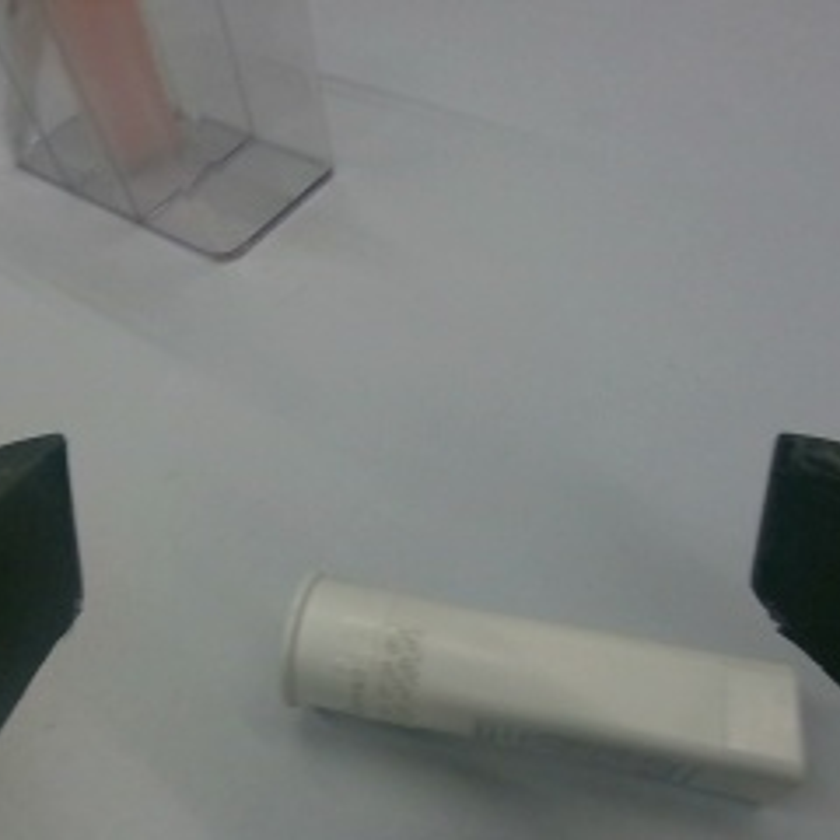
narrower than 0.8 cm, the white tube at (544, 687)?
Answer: nope
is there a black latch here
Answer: nope
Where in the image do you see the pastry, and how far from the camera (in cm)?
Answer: I don't see a pastry.
